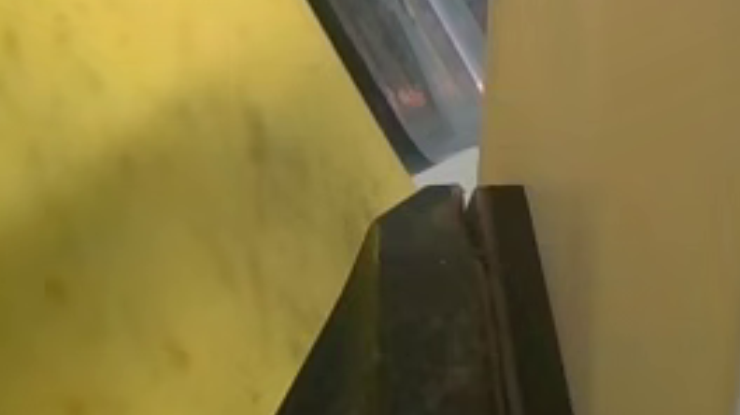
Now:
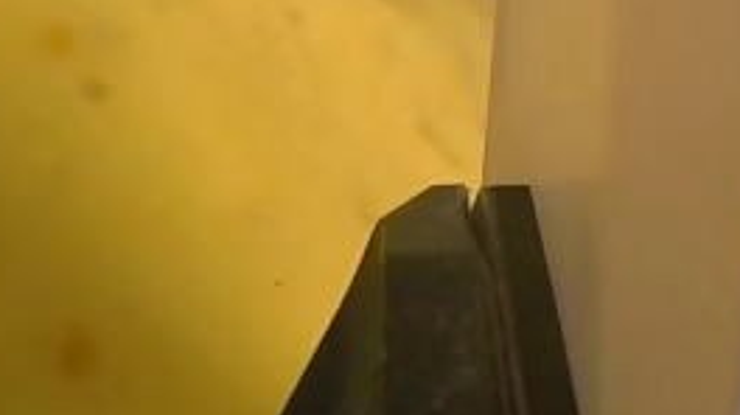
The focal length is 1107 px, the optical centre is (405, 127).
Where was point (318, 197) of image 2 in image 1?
out of view
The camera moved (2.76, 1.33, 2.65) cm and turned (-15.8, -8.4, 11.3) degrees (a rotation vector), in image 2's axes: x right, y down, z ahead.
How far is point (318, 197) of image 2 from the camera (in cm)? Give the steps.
In image 1: out of view, so can't triangulate
Depth ≈ 16.9 cm
